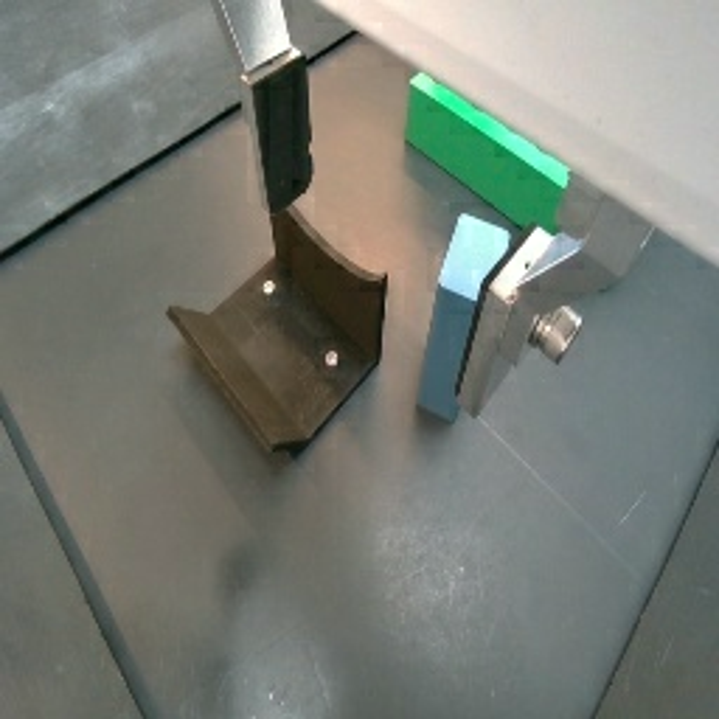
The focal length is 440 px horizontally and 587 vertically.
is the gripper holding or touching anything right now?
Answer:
the right finger looks to be right up against a blue block, but the block isn't gripped between the two fingers.
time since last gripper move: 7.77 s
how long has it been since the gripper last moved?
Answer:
it's been 7.77 s since the gripper last moved.
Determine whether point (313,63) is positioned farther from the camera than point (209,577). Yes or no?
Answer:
yes
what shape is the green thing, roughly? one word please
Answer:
rectangular
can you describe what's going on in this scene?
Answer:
a gripper with two metal fingers is reaching over a dark grey surface. there's a dark cradle-like piece with two shiny screws in the middle, with a blue block and a green block off to the right. a pale panel covers the top right corner.
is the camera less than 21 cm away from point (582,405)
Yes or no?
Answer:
no
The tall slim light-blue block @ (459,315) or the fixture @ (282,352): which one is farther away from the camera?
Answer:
the fixture
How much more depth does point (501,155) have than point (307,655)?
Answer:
13.4 cm
